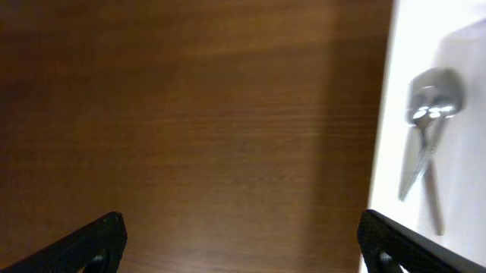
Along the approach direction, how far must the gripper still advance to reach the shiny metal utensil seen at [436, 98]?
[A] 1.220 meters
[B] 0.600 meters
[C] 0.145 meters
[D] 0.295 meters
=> [C]
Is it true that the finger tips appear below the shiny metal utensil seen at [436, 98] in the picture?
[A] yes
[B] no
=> [A]
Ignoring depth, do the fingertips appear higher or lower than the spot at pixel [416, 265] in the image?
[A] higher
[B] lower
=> [A]
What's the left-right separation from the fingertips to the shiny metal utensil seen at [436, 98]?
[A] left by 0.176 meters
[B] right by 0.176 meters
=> [B]
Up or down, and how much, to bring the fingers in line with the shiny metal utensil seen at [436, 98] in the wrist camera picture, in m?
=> Up by 0.006 meters
